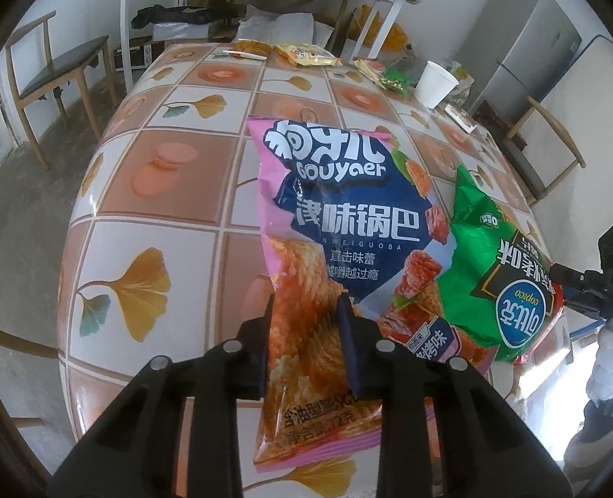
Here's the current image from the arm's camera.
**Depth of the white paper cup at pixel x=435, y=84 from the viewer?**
Estimated at 0.332 m.

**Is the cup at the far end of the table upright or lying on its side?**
Upright

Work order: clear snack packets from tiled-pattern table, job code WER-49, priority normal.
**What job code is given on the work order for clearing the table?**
WER-49

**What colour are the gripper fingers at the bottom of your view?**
Black

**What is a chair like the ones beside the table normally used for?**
It is used for sitting on.

